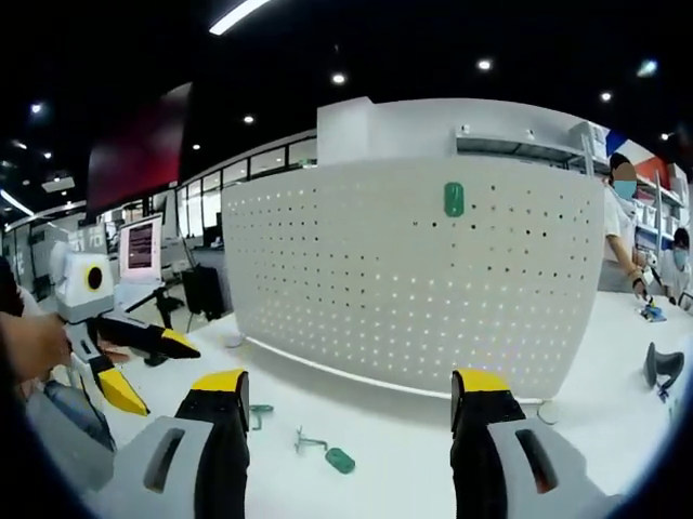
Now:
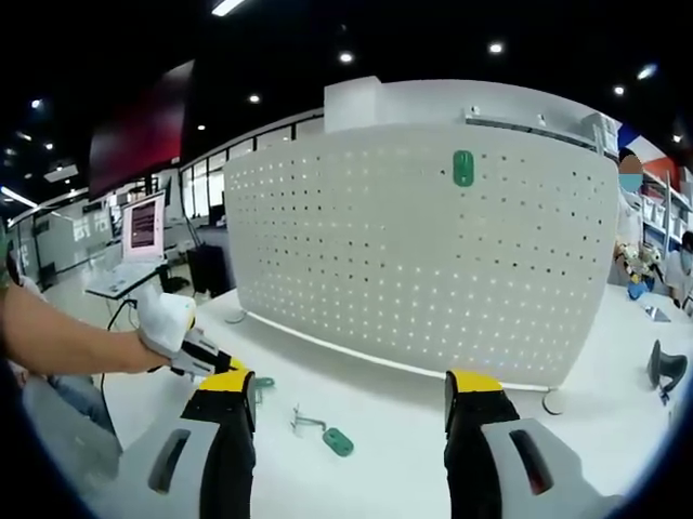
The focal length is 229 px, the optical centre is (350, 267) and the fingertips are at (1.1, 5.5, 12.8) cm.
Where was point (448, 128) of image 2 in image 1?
[439, 160]
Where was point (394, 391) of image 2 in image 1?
[392, 411]
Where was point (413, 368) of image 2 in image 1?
[409, 388]
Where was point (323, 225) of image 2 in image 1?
[320, 255]
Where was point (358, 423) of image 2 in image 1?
[360, 442]
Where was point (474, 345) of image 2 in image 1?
[468, 364]
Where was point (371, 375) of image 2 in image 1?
[370, 397]
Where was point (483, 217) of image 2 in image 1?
[473, 245]
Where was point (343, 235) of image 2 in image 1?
[340, 264]
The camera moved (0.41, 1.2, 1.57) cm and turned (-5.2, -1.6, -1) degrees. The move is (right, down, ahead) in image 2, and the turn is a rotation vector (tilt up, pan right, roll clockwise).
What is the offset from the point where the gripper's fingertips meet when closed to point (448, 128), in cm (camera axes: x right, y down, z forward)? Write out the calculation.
Same point in image 1: (439, 160)
Lens distortion: too large to triangulate
Depth ≈ 22.0 cm
Right of the camera ≈ 11.9 cm
Down from the camera ≈ -16.9 cm
From the fingertips = (right, down, depth) - fingertips = (11.9, -16.9, 22.0) - (1.1, 5.5, 12.8) = (10.8, -22.4, 9.2) cm
Between the fingers? no
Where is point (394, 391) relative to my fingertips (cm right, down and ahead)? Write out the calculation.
Same point in image 1: (392, 411)
Lens distortion: too large to triangulate
Depth ≈ 30.7 cm
Right of the camera ≈ 6.8 cm
Down from the camera ≈ 18.9 cm
From the fingertips = (right, down, depth) - fingertips = (6.8, 18.9, 30.7) - (1.1, 5.5, 12.8) = (5.7, 13.4, 17.9) cm
Between the fingers? no
